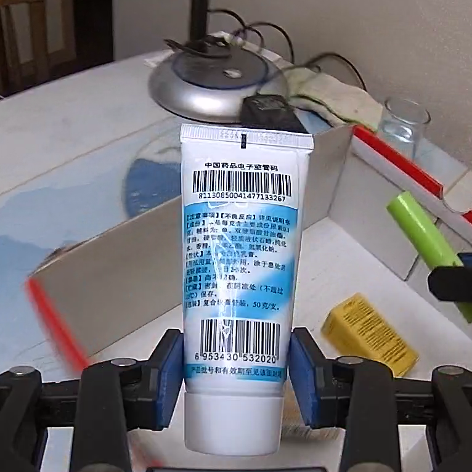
From the look of it, the white-and-blue tube is 0.140 metres from the camera.
The width of the white-and-blue tube is 0.035 metres.
